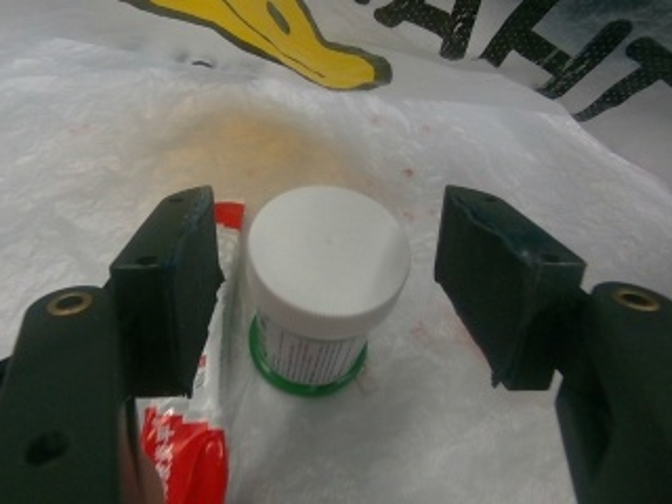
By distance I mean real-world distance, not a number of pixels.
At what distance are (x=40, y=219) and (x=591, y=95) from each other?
180 millimetres

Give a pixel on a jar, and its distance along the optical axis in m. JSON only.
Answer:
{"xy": [318, 288], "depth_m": 0.104}

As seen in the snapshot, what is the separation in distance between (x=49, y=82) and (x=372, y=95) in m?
0.158

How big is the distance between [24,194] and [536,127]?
0.799ft

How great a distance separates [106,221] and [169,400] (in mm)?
81

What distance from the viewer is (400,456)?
13.4 centimetres

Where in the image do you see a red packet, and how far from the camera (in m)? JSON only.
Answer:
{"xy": [185, 446], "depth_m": 0.112}

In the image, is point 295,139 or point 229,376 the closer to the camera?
point 229,376

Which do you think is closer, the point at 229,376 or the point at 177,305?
the point at 177,305

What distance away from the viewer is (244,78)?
0.757 ft

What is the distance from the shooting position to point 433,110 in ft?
0.794

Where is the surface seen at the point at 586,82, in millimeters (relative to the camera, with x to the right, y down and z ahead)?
(61, -41, 114)

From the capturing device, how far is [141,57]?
0.743ft

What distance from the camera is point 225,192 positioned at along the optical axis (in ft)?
0.603

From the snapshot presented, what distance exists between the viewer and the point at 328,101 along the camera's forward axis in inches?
9.10

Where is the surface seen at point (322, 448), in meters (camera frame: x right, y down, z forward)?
(-0.004, 0.057, 0.132)

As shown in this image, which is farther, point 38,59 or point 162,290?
point 38,59

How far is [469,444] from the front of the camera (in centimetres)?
14.1

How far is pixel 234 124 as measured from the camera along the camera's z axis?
0.689 ft
